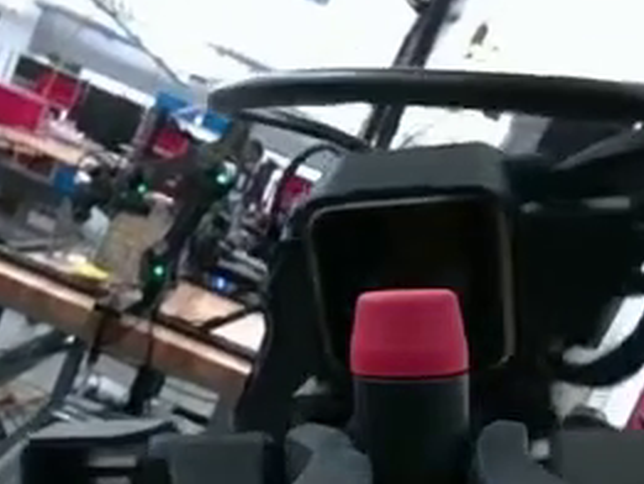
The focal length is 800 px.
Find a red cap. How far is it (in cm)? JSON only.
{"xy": [410, 337], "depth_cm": 9.5}
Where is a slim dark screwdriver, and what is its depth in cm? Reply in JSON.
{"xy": [410, 416], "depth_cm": 9.5}
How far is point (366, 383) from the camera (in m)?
0.10
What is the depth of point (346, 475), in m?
0.09
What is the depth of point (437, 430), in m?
0.10
